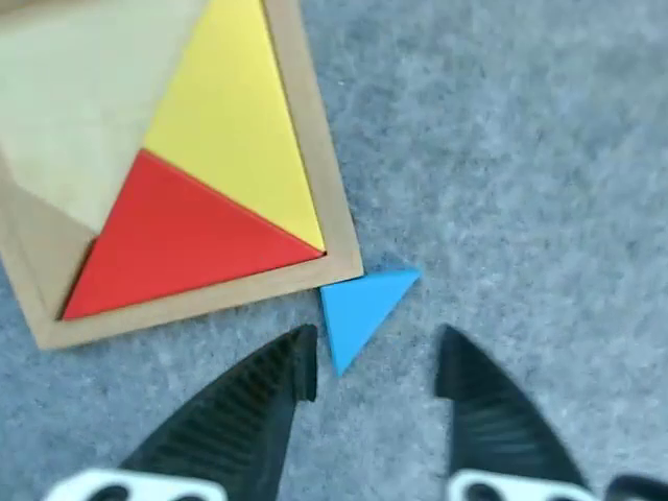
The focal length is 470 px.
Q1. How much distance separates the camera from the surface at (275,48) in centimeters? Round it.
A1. About 14 centimetres

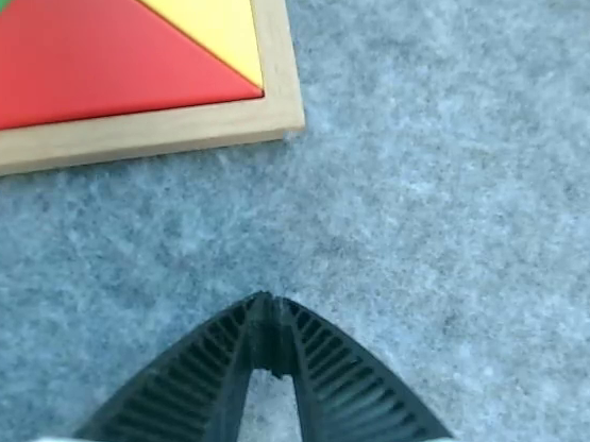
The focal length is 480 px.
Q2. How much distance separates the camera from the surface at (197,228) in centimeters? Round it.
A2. About 13 centimetres

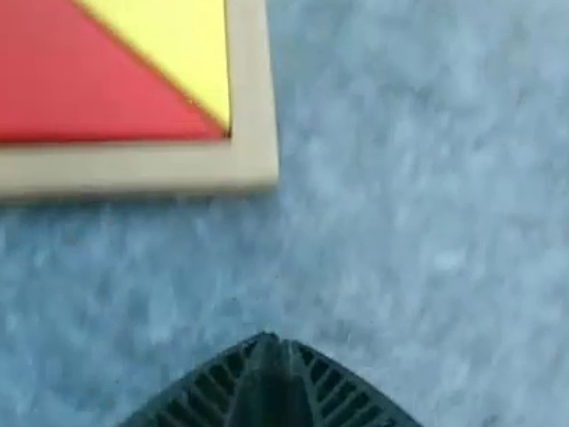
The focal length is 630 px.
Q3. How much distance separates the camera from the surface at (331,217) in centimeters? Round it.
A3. About 15 centimetres

